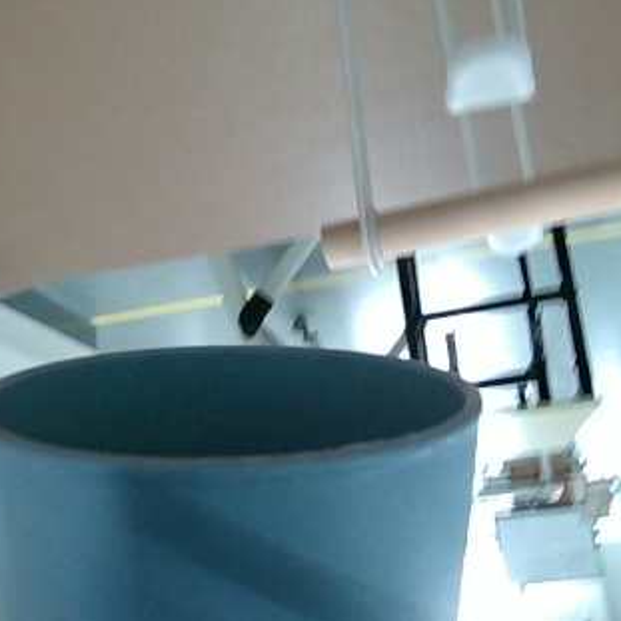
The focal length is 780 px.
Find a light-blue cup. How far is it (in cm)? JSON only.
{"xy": [228, 528], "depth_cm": 9.0}
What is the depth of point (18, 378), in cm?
12.5
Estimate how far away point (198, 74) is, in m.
0.411
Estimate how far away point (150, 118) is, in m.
0.446
